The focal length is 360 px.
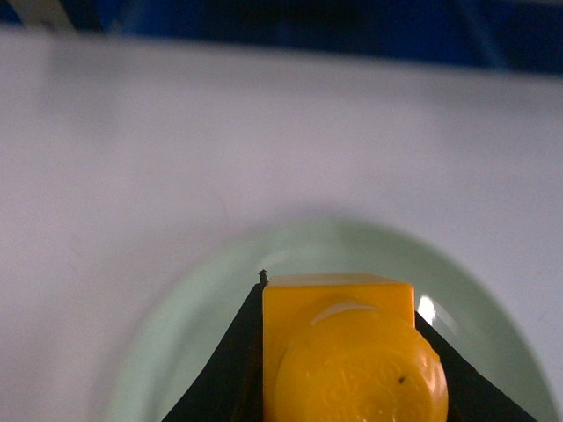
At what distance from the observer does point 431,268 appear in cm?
17.1

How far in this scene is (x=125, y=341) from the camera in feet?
0.525

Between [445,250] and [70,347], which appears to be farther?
[445,250]

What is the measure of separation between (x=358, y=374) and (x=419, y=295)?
0.125 m

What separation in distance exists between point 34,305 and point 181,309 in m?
0.070

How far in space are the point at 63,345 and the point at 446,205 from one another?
0.207 meters

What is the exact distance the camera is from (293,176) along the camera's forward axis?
0.199 meters

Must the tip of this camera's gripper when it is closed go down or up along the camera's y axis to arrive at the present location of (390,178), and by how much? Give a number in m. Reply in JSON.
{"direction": "up", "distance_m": 0.047}

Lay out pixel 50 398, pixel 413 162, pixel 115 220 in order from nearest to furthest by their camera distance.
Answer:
pixel 50 398
pixel 115 220
pixel 413 162

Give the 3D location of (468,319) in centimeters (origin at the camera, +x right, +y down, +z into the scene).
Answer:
(8.5, 4.8, 16.9)

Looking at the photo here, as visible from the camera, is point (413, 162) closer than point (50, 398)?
No

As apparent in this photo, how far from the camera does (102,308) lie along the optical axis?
0.542 ft

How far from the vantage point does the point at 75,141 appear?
0.196 m

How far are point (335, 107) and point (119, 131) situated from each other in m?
0.127

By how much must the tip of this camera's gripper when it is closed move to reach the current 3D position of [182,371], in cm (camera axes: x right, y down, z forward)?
(-5.5, 4.4, 5.4)

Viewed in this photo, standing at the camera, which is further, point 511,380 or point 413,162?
point 413,162

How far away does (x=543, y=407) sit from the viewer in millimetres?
153

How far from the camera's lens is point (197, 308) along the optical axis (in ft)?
0.526

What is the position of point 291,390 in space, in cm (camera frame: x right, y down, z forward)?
(0.0, 3.0, 6.2)

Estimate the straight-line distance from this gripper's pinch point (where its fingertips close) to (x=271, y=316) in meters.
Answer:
0.034

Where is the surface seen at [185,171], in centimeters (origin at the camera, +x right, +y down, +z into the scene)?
(-5.6, -2.6, 19.4)

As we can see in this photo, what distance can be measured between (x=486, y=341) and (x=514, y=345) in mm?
11

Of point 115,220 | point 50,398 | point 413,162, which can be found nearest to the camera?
point 50,398

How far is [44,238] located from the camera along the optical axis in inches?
6.90

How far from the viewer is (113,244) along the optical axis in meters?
0.176

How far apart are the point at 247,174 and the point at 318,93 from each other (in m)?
0.073

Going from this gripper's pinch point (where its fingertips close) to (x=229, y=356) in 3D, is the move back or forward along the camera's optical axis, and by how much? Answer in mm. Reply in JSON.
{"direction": "back", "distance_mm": 32}
